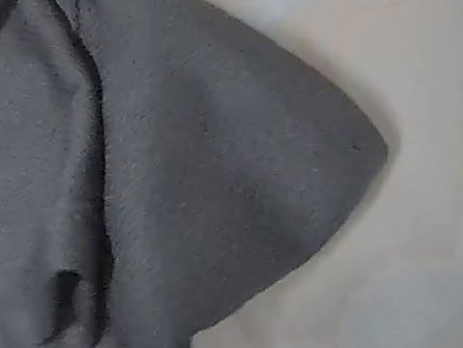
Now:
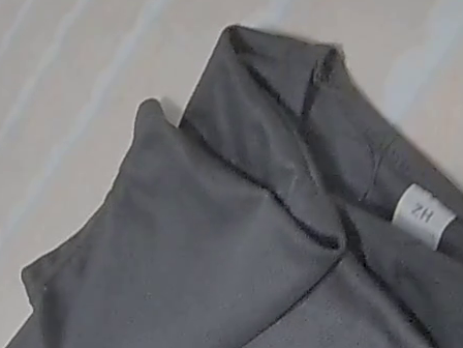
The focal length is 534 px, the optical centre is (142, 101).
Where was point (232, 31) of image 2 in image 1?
out of view
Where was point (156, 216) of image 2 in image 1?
out of view
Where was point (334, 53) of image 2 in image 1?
out of view
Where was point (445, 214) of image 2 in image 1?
out of view
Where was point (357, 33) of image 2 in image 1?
out of view
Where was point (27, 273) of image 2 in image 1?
out of view
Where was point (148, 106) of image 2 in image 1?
out of view
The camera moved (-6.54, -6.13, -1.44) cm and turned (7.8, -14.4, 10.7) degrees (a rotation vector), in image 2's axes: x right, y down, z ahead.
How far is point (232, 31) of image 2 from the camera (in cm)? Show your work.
In image 1: out of view, so can't triangulate
Depth: about 23.6 cm
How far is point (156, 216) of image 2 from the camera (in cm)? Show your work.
In image 1: out of view, so can't triangulate
Depth: about 25.2 cm
